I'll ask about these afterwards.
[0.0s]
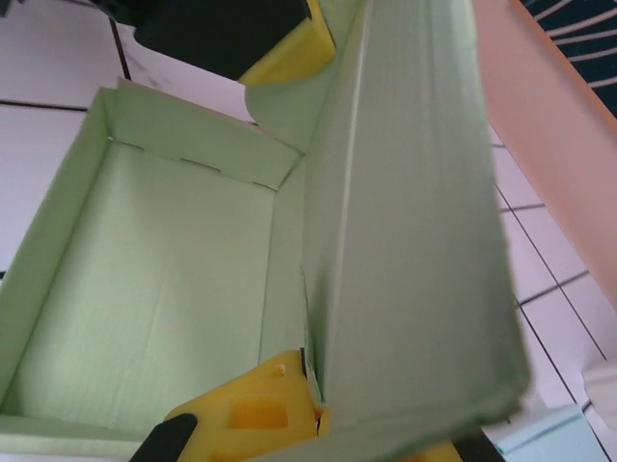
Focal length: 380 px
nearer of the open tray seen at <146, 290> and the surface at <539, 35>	the open tray seen at <146, 290>
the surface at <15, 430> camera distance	12.5 centimetres
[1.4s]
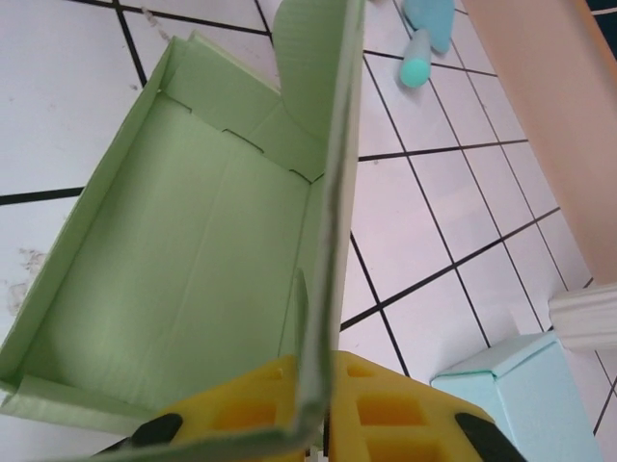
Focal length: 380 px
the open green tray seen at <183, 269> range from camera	16.7 centimetres
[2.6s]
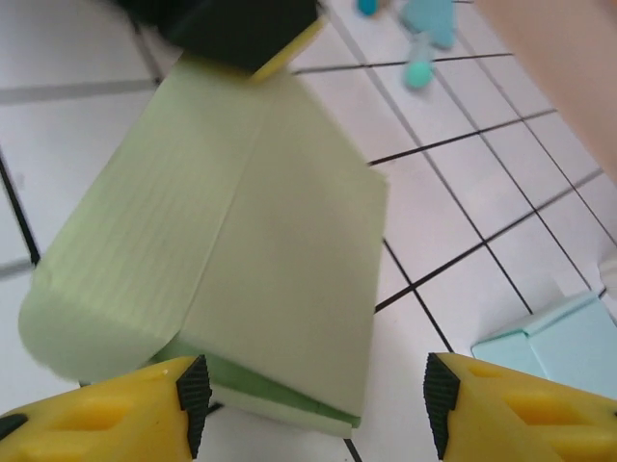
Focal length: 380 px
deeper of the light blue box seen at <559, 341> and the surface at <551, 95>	the surface at <551, 95>
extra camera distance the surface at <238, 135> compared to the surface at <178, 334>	3.4 centimetres
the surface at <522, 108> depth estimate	46.9 centimetres
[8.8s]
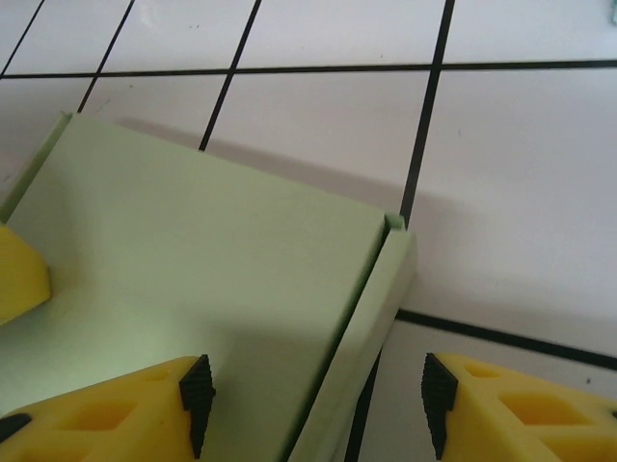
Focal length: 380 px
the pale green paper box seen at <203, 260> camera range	11.3 centimetres
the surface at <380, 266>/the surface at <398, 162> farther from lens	the surface at <398, 162>
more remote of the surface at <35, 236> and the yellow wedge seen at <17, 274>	the surface at <35, 236>
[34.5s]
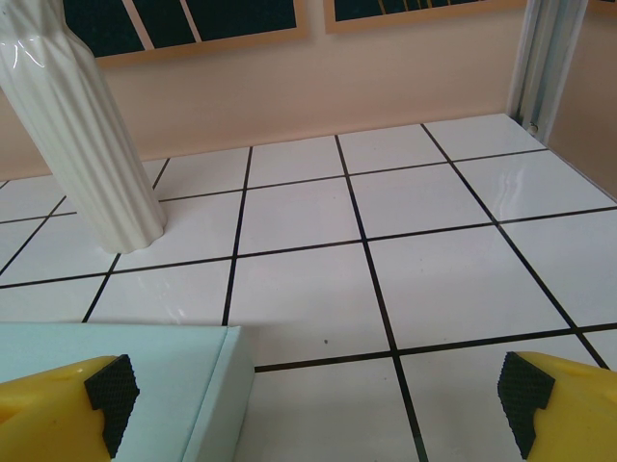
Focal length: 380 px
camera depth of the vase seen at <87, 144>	25.4 centimetres
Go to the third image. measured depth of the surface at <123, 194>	10.2 centimetres
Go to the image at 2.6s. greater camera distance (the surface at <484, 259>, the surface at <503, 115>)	the surface at <503, 115>
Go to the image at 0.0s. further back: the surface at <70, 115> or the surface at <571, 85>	the surface at <571, 85>
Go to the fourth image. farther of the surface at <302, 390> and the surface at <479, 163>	the surface at <479, 163>
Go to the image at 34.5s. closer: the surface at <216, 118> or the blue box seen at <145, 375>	the blue box seen at <145, 375>
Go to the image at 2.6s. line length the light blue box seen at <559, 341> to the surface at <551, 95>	42.0 centimetres
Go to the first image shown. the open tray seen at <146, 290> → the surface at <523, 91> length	59.6 centimetres
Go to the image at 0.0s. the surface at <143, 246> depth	17.3 centimetres
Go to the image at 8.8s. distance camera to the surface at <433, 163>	14.0 centimetres
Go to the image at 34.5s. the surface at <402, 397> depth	18.9 centimetres
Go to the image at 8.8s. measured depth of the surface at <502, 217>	12.5 centimetres
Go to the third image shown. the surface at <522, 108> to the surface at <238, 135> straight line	45.6 centimetres
